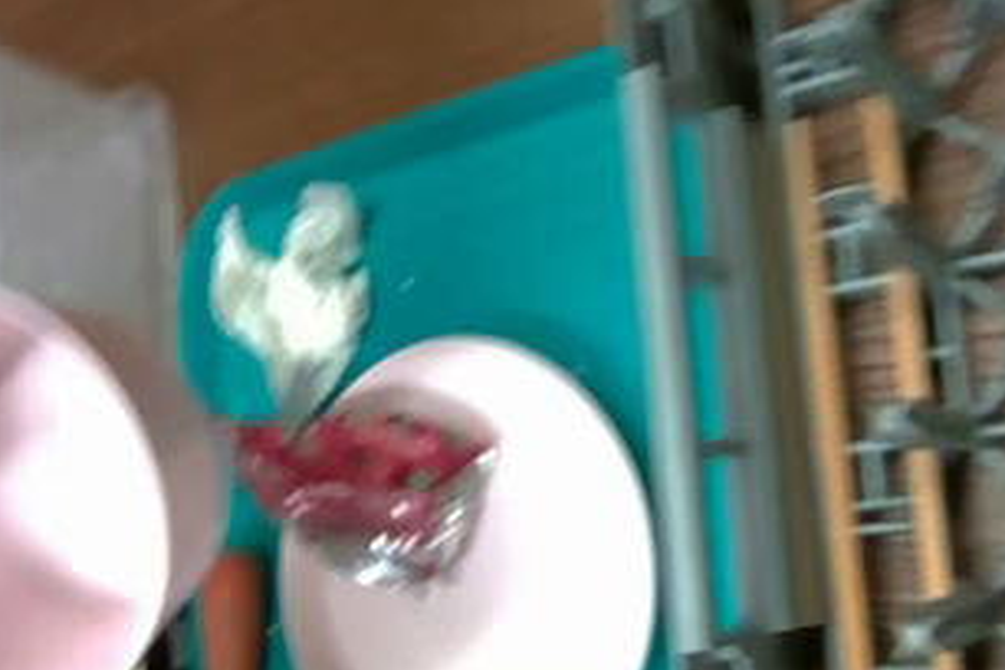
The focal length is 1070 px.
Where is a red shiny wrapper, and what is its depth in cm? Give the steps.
Location: (376, 477)
Edge pixels: (354, 575), (363, 415)
Apparent size = sqrt((363 - 354)^2 + (575 - 415)^2) = 160 px
Real size ≈ 6.6 cm
Distance = focal length * real size / apparent size = 1070 * 6.6 / 160 = 44.1 cm
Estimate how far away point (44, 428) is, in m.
0.320
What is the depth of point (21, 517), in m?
0.328
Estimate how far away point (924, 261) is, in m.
0.321
